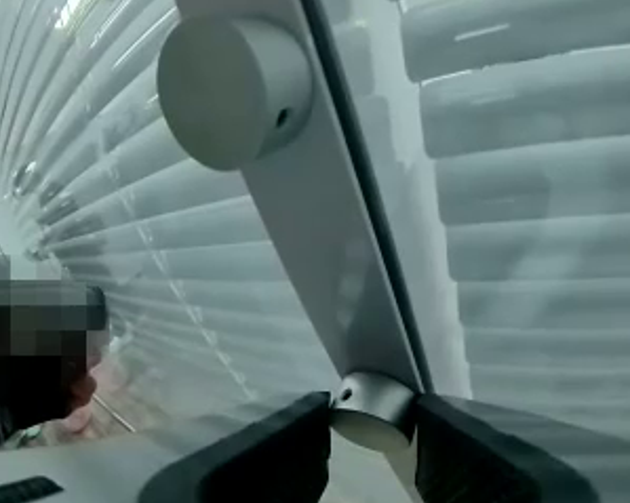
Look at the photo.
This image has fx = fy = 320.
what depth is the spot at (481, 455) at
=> 60 millimetres
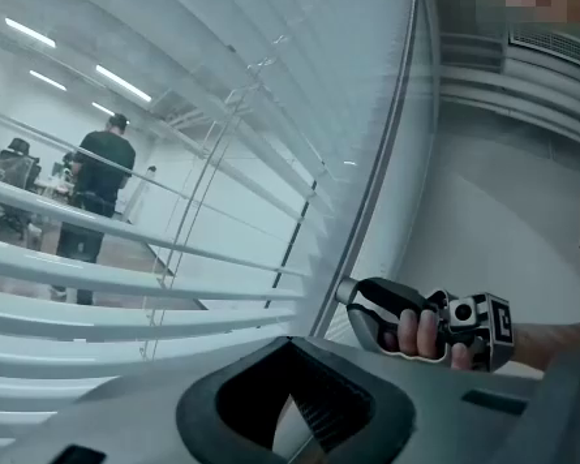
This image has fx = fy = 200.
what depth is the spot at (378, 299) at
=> 197 millimetres
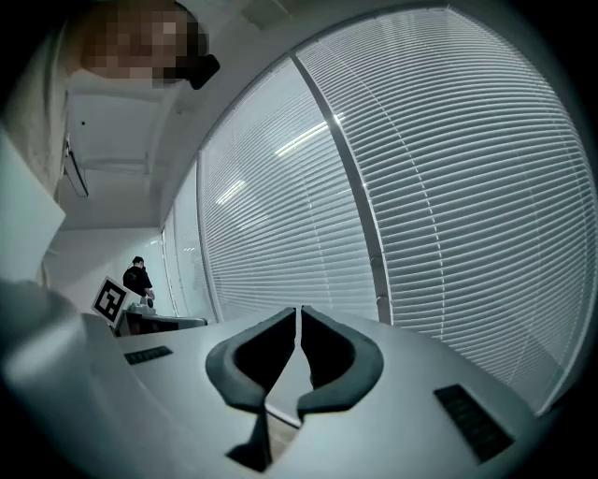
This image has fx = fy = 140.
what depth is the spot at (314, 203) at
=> 480 millimetres
